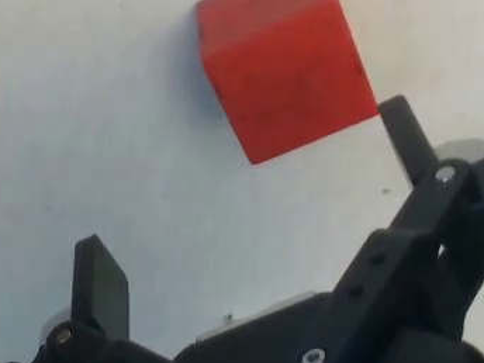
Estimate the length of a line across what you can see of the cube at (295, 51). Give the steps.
True size ≈ 4.8 cm
Endpoints: (213, 85), (350, 29)
Apparent size = √((350 - 213)² + (85 - 29)²) = 148 px
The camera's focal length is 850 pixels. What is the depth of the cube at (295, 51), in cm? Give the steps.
Depth = focal length × true size / apparent size = 850 × 4.8 / 148 = 27.6 cm
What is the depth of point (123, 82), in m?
0.358
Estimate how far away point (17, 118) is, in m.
0.370
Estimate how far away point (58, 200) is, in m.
0.398
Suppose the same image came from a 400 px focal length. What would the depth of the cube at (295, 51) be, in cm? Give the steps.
Depth = focal length × true size / apparent size = 400 × 4.8 / 148 = 13.0 cm
